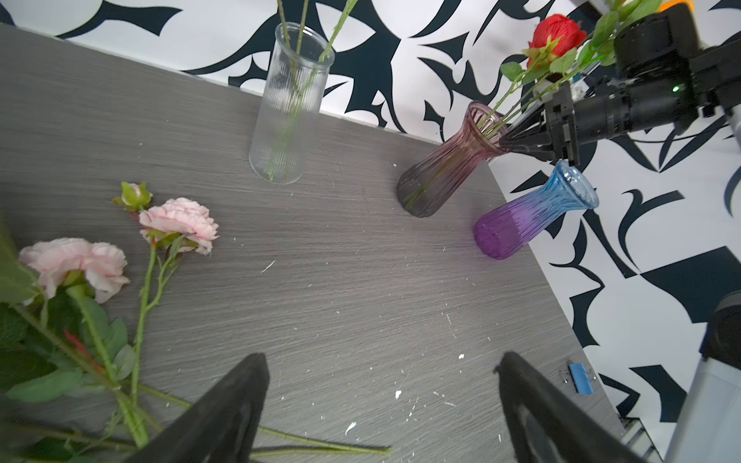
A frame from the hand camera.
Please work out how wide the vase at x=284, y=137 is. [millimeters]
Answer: approx. 74 mm
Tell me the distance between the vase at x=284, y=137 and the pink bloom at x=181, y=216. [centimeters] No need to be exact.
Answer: approx. 15 cm
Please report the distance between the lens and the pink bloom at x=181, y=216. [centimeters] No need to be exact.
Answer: approx. 28 cm
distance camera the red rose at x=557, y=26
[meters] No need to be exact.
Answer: approx. 0.40 m
